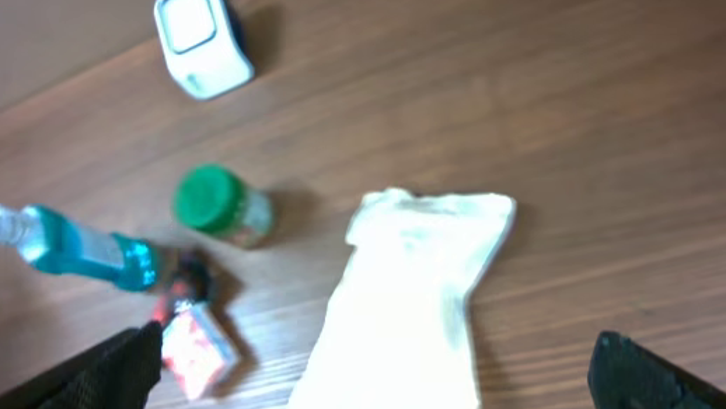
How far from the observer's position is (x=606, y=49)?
42.3 centimetres

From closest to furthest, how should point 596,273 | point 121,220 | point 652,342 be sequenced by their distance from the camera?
point 652,342, point 596,273, point 121,220

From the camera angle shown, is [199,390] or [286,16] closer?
[199,390]

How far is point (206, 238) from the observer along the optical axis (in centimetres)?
51.9

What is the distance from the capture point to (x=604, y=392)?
0.296 feet

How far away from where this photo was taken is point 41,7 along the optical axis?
627 mm

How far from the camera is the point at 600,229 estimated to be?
0.373 metres

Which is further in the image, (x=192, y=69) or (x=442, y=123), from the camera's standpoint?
(x=192, y=69)

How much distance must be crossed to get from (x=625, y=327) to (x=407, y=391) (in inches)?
6.82

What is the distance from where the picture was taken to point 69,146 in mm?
675

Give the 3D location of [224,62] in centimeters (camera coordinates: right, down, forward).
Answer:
(-16.8, -17.3, 54.8)

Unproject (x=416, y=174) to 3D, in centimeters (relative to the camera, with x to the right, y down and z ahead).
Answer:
(5.4, -3.0, 45.1)

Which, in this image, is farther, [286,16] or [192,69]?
[286,16]

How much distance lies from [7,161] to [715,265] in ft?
3.009

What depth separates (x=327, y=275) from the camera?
44.9 centimetres

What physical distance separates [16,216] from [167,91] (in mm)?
291

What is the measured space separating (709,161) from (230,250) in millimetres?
457

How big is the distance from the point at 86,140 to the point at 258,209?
0.379m

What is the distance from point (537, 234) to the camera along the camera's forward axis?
0.390m

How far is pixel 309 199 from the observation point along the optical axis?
1.597 ft

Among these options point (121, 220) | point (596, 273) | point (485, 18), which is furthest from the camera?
point (121, 220)

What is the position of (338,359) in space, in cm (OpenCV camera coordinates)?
(-2.0, 13.0, 38.9)

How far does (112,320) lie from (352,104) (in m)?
0.369
